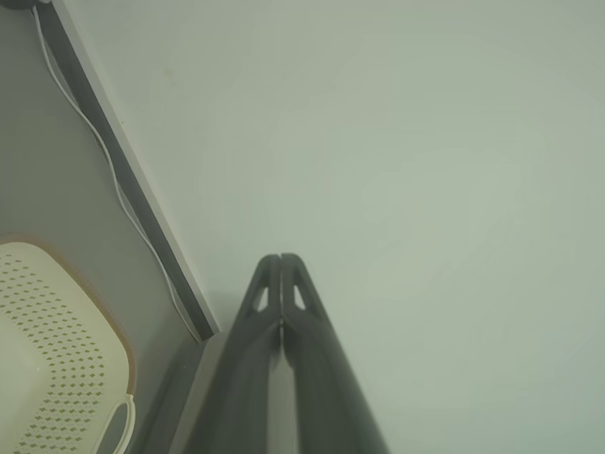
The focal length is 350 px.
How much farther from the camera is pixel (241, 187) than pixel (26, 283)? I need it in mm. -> 329 mm.
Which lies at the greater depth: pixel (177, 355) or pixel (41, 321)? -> Pixel (177, 355).
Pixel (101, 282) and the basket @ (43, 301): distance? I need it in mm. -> 222 mm.
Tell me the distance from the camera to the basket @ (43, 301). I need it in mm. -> 440 mm.
